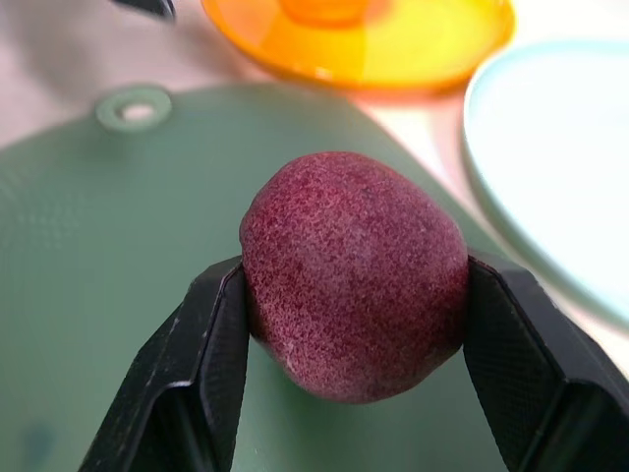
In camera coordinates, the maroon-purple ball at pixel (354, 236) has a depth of 7.7 centimeters.
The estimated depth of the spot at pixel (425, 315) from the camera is 7.7 centimeters.
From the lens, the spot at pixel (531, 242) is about 15.9 centimeters away.
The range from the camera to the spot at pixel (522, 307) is 6.7 centimeters.
